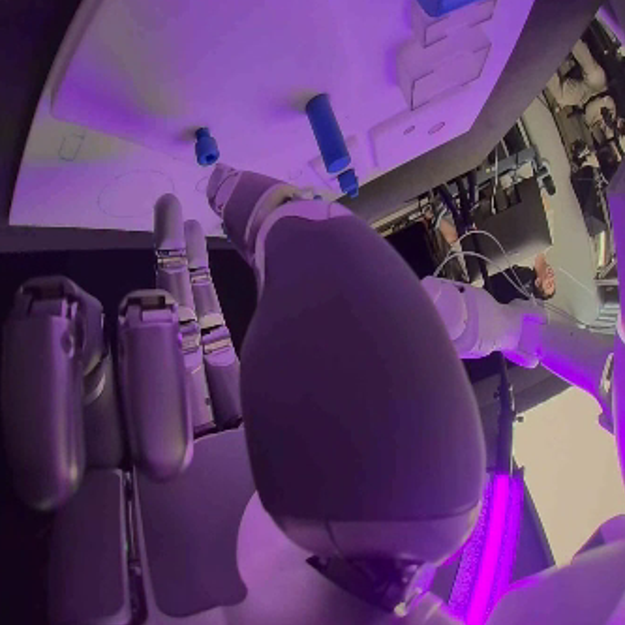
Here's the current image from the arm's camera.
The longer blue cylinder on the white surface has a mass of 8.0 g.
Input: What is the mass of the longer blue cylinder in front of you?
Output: The longer blue cylinder has a mass of 8.0 g.
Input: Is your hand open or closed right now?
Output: Open, fingers extended
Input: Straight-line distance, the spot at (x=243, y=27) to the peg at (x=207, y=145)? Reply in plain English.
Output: Somewhere around 5.3cm.
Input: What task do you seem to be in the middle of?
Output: Handling small blue parts
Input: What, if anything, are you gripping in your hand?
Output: Nothing that can be seen
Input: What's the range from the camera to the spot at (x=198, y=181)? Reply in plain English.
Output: Estimated at 18.1cm.
